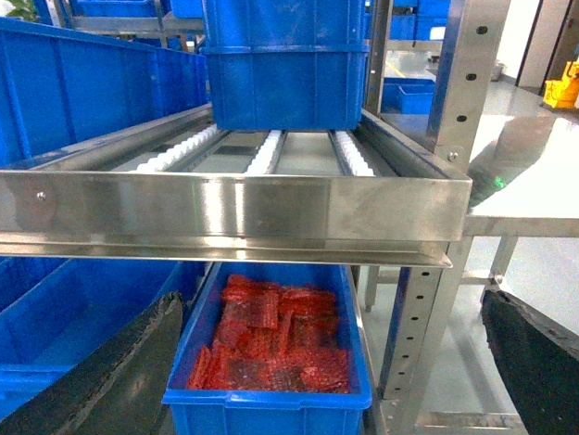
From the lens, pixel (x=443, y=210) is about 15 inches away.
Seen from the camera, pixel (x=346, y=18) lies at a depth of 29 inches.
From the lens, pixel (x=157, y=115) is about 35 inches away.
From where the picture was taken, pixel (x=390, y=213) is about 15 inches away.
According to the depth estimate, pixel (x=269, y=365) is 30 inches from the camera.
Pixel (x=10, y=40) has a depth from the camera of 17 inches.
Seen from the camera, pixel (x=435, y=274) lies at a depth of 23 inches.
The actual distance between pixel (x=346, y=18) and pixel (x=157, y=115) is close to 19 inches.
